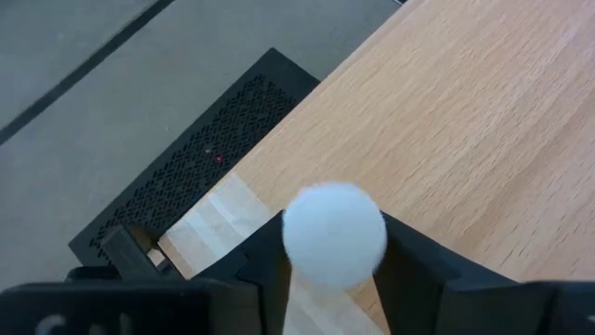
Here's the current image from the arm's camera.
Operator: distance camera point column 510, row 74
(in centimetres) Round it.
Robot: It's about 15cm away.
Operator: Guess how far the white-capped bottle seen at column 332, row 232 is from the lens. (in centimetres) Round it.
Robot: Looks like 8cm.
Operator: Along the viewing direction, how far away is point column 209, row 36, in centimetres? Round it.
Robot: Roughly 139cm.
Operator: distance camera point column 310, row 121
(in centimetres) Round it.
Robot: Around 15cm.
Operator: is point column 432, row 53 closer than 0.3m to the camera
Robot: Yes.
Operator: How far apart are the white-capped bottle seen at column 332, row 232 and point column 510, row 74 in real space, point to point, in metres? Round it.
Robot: About 0.14m.
